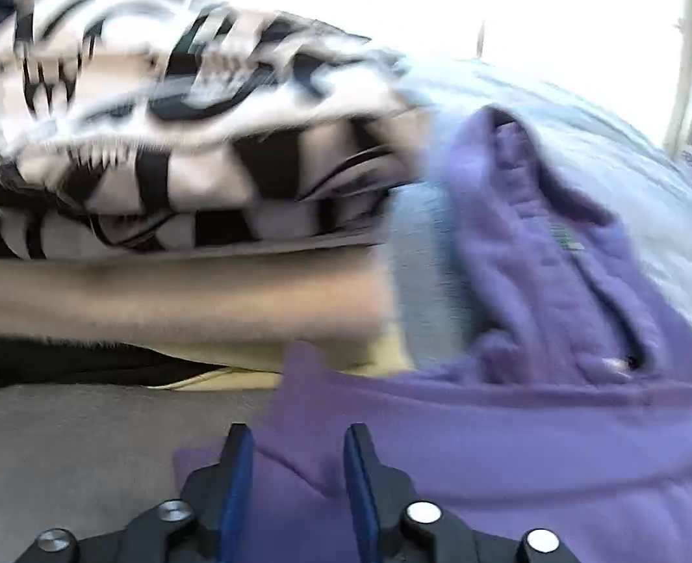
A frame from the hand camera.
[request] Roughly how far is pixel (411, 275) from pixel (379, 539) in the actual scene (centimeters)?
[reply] 19.6 centimeters
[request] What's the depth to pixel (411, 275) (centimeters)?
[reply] 25.3 centimeters
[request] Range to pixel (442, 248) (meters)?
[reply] 0.276 meters
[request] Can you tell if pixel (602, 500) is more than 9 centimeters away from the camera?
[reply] yes
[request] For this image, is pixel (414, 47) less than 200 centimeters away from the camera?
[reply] yes
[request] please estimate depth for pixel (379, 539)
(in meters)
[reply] 0.068 meters
